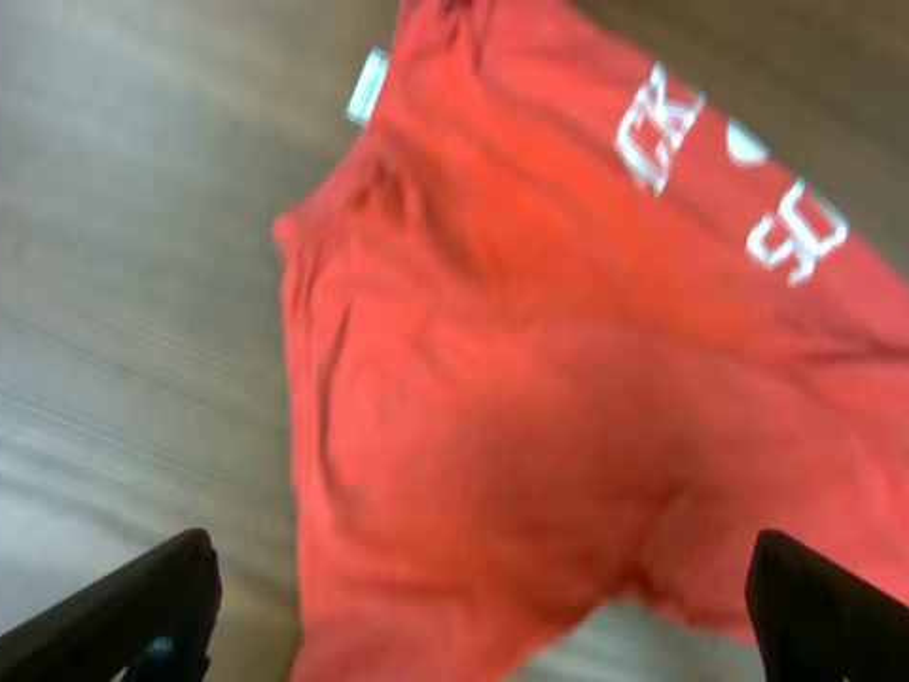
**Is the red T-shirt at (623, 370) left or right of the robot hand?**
Right

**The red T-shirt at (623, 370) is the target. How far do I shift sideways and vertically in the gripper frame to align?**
8.6 centimeters to the right / 11.3 centimeters down

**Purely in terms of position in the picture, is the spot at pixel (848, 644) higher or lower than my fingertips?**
Lower

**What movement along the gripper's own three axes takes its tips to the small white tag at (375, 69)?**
6.0 centimeters to the left / 5.9 centimeters up / 28.6 centimeters forward

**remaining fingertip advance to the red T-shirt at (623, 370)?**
Approximately 26.9 centimeters

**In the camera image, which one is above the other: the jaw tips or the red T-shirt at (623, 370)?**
The red T-shirt at (623, 370)

